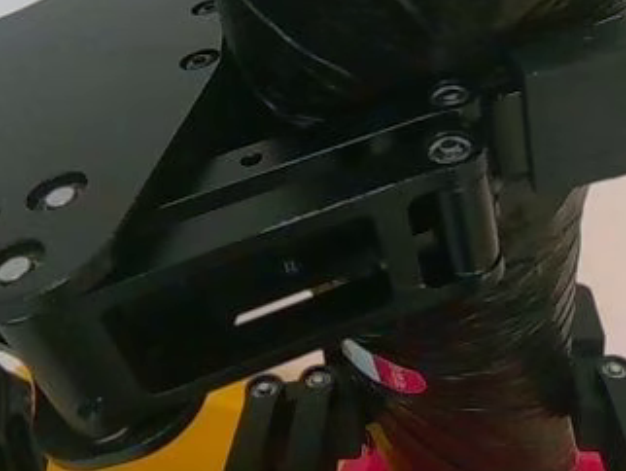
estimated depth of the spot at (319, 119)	9.1cm
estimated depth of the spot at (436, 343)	12.8cm
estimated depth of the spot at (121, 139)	8.7cm
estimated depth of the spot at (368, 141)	9.3cm
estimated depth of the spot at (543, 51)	8.9cm
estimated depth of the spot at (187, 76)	9.4cm
